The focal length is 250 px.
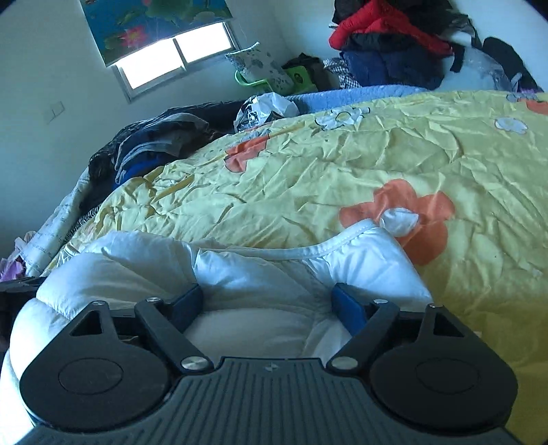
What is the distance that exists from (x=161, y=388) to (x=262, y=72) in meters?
2.09

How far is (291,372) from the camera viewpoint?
5.3cm

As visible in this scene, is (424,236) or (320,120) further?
(320,120)

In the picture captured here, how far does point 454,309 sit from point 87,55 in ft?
7.62

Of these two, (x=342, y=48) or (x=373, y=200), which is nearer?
(x=373, y=200)

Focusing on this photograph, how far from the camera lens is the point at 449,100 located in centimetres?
32.1

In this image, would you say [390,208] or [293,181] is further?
[293,181]

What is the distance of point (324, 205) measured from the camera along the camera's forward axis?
0.23 m

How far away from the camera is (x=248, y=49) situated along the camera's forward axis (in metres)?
1.69

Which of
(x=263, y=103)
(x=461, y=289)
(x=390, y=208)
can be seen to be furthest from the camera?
(x=263, y=103)

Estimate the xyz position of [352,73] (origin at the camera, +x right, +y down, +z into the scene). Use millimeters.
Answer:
(409, -786, 1072)

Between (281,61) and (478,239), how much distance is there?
2.65m

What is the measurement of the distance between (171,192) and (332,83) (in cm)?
211.5

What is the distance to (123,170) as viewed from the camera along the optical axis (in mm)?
614

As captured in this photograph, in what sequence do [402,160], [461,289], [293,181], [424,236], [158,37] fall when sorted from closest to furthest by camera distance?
[461,289] → [424,236] → [402,160] → [293,181] → [158,37]

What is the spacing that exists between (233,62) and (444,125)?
191.4 centimetres

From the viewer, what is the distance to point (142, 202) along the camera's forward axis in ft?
1.46

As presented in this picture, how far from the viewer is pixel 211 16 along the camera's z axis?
5.455ft

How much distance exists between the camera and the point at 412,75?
914 millimetres

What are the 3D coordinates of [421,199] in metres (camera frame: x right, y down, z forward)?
(0.122, -0.024, 0.182)

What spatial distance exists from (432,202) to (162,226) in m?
0.32

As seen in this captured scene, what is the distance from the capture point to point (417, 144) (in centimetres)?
24.9

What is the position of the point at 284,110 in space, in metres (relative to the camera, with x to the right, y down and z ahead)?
(0.034, -0.297, 0.595)
